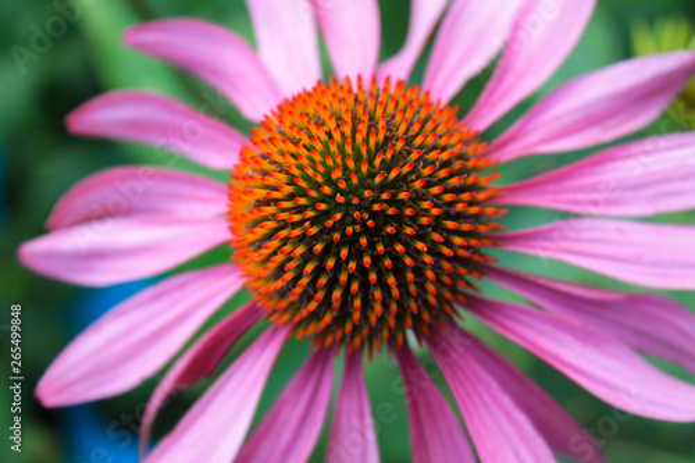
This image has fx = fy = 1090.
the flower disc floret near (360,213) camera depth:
124 mm.
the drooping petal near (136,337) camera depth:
132 mm.
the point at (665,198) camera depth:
119 mm.
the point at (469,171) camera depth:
131 mm.
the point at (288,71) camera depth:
145 mm.
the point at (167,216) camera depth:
144 mm.
